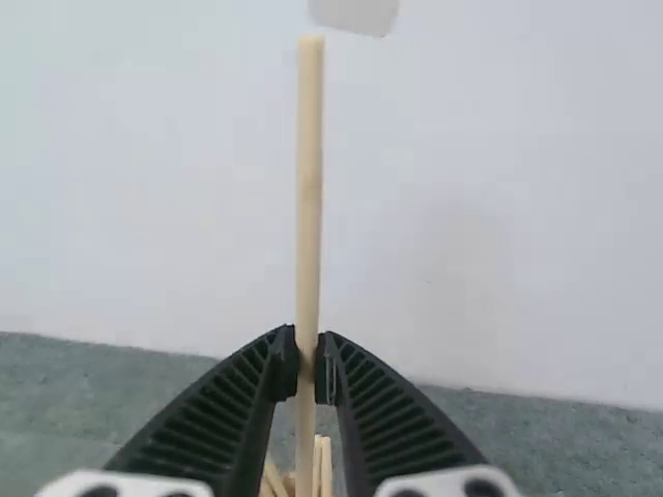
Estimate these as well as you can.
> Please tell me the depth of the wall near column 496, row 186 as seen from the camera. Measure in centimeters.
35.8 centimeters
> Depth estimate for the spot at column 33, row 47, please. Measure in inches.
12.9 inches
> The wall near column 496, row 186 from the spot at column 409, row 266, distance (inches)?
4.0 inches
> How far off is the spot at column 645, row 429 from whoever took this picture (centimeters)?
45.8 centimeters
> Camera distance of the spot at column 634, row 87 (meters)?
0.306 meters
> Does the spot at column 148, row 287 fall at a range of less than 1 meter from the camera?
yes
